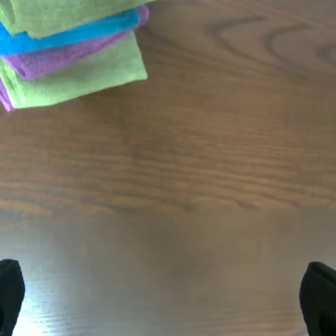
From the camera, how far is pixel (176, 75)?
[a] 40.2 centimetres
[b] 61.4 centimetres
a
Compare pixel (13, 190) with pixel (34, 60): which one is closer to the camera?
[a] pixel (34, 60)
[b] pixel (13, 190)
a
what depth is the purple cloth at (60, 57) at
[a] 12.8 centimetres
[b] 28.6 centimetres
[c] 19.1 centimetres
b
